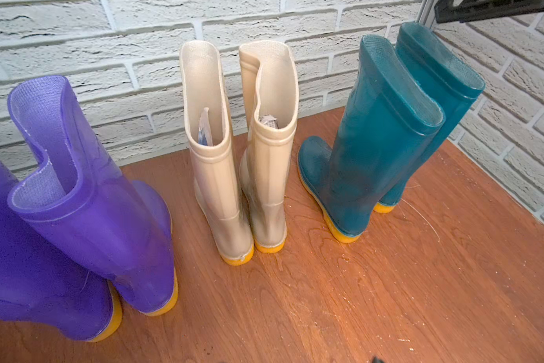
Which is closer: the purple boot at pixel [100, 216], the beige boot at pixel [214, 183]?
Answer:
The closer one is the purple boot.
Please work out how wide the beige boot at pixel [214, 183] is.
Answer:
Just about 3.6 cm.
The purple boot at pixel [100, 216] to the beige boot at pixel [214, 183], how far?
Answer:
Looks like 9.6 cm.
